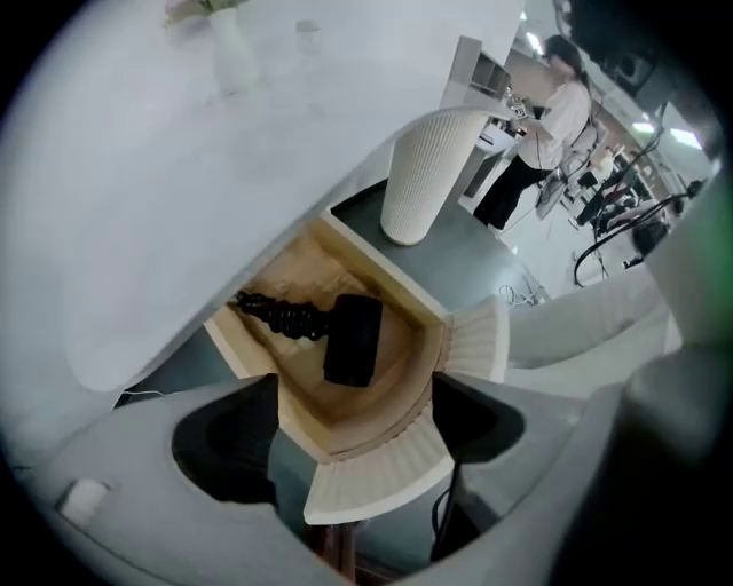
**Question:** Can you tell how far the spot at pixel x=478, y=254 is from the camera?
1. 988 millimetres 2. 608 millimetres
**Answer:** 1

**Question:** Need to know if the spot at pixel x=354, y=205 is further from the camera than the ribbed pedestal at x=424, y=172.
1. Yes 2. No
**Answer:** 1

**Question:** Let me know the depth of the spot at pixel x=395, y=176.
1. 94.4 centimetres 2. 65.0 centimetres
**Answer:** 2

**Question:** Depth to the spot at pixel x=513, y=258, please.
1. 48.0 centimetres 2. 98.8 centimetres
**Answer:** 2

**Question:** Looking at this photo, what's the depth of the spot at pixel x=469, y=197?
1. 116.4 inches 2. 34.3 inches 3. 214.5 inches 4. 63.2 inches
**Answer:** 4

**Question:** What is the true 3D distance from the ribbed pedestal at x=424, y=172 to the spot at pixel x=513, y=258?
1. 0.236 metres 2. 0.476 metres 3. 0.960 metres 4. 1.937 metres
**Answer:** 3

